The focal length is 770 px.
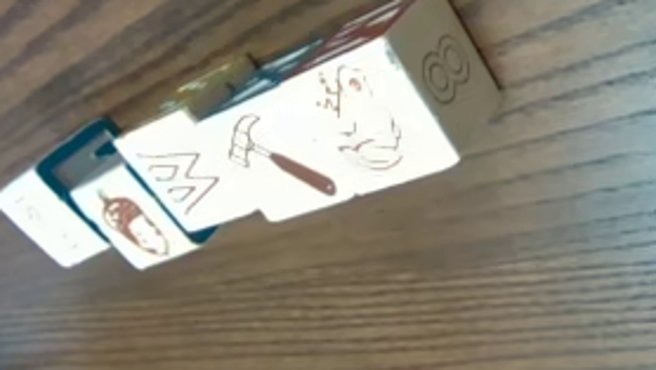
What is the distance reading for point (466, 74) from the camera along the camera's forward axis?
0.17 metres

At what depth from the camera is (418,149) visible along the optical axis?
16.0 centimetres

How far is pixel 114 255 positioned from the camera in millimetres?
304

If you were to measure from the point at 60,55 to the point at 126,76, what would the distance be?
0.90 inches

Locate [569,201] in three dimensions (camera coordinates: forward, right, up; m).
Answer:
(0.184, 0.060, -0.004)

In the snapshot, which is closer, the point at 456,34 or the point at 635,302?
the point at 456,34

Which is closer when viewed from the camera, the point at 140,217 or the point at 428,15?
the point at 428,15

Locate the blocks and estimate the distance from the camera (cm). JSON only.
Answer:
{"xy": [251, 137], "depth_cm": 18.1}

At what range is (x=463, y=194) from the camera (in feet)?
0.66

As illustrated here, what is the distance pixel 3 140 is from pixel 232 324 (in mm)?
99

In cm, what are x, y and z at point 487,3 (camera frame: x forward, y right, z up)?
(16.4, 3.5, 3.9)

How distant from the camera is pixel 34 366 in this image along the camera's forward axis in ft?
1.32

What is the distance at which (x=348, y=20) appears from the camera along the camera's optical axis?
18.6cm

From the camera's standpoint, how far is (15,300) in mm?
366

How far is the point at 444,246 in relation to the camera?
215mm

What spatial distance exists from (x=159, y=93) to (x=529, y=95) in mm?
112

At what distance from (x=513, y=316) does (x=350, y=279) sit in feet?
0.18

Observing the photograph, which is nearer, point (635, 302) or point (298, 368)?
point (635, 302)
